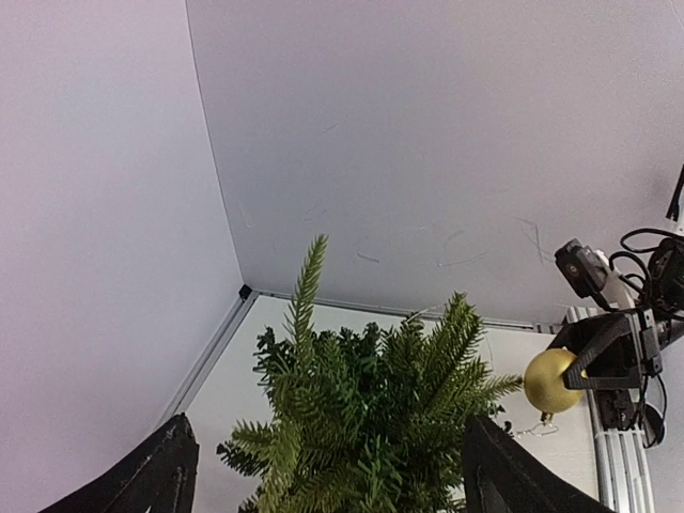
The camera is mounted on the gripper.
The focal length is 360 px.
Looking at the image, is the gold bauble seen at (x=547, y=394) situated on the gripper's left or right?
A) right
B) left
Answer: A
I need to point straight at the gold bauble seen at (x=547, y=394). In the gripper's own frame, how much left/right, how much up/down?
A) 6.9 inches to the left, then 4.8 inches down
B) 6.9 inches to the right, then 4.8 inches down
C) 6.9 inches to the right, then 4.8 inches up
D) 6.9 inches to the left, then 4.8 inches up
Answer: B
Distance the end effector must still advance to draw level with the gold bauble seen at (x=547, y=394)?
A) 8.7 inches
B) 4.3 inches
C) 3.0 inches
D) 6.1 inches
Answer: B
